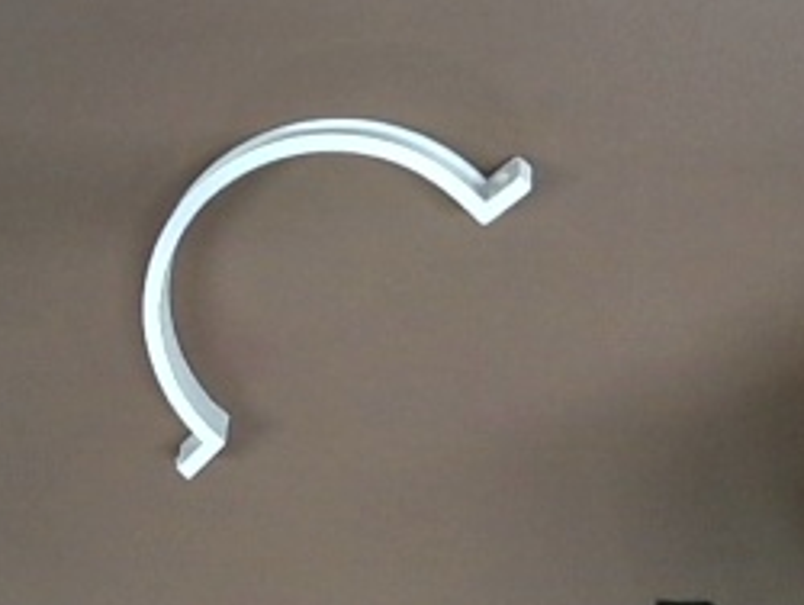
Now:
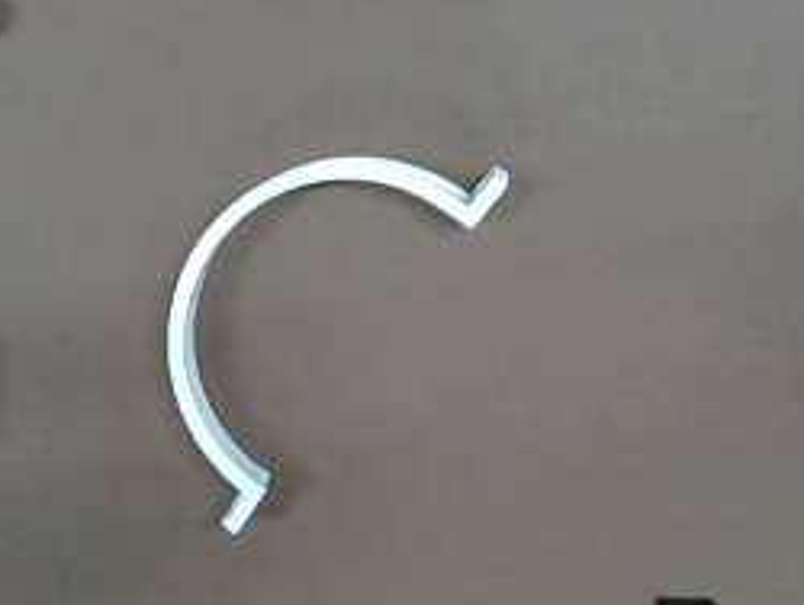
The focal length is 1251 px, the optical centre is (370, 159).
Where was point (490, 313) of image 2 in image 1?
[484, 300]
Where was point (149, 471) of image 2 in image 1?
[105, 398]
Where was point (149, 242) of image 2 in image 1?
[136, 172]
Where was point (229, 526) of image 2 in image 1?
[183, 469]
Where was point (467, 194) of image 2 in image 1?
[487, 185]
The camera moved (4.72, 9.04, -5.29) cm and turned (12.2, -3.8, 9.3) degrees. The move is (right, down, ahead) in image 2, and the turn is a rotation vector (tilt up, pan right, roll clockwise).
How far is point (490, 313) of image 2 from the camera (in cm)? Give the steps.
Match in image 1: (484, 300)
Lens distortion: small
Corrected for the turn = (484, 300) rotated by (-12.2, 3.8, -9.3) degrees = (621, 553)
Parallax in y = 553 - 313 = 240 px
Pixels from centre = 553 - 159 = 394 px
Depth = (focal length * move down - pixels from centre * move ahead) / parallax = (1251 * 9.04 - 394 * (-5.29)) / 240 = (11309.04 - (-2084.26)) / 240 = 13393.3 / 240 = 55.8 cm
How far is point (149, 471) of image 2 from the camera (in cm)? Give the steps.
Match in image 1: (105, 398)
Lens distortion: small
Corrected for the turn = (105, 398) rotated by (-12.2, 3.8, -9.3) degrees = (242, 721)
Parallax in y = 721 - 471 = 250 px
Pixels from centre = 721 - 159 = 562 px
Depth = (focal length * move down - pixels from centre * move ahead) / parallax = (1251 * 9.04 - 562 * (-5.29)) / 250 = (11309.04 - (-2972.98)) / 250 = 14282.02 / 250 = 57.1 cm
